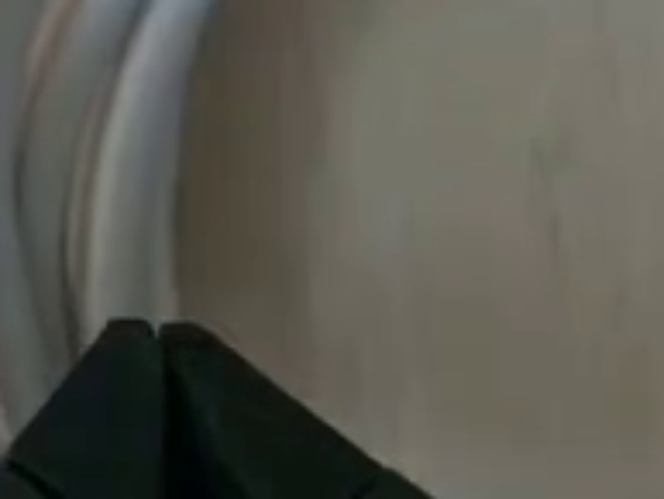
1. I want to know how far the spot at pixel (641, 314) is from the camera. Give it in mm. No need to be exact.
~130 mm
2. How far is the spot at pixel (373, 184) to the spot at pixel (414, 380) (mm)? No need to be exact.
~22 mm
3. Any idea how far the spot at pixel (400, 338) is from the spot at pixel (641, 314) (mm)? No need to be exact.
~25 mm
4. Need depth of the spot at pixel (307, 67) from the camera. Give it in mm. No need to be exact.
~119 mm
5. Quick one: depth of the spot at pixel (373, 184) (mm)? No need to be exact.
~122 mm
